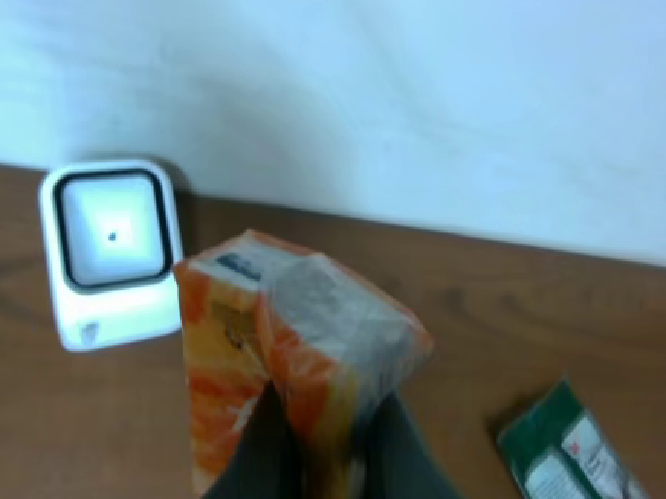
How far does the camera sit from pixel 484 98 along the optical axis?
36.4 cm

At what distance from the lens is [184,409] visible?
38.6cm

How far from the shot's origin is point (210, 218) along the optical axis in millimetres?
464

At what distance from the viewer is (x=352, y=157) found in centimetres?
42.4

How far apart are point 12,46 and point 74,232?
123mm

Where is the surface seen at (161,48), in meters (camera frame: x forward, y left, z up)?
(0.308, 0.109, 0.128)

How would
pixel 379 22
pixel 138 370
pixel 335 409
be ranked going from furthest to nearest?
pixel 138 370 > pixel 379 22 > pixel 335 409

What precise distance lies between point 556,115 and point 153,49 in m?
0.30

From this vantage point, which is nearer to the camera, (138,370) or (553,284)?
(138,370)

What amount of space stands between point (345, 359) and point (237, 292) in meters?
0.03

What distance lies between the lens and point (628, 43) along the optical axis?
1.053 feet

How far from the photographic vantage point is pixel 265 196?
47.4 centimetres

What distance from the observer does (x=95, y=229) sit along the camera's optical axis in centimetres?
34.0

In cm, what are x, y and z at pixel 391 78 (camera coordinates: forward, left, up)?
(34.2, -4.0, 11.8)

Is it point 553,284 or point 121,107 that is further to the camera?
point 553,284

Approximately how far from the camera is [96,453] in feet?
1.15

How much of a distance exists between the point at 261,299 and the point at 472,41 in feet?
0.93

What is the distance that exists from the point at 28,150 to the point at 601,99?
0.45 metres

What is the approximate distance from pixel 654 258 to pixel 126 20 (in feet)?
2.20

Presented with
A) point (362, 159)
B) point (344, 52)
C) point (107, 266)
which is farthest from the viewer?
point (362, 159)

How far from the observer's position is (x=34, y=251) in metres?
0.39

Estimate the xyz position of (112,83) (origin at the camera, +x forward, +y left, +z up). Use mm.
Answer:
(333, 152, 114)

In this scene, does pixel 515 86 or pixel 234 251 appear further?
pixel 515 86
